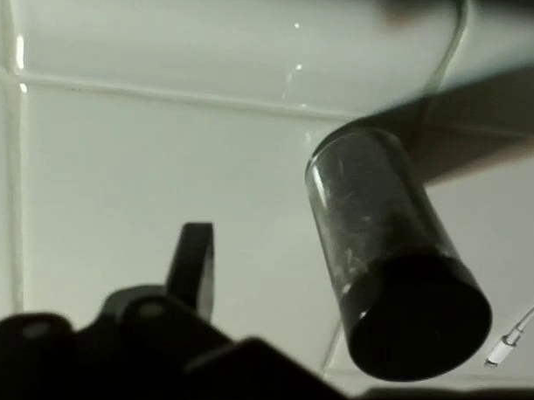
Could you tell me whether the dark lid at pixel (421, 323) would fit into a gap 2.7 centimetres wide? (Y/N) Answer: N
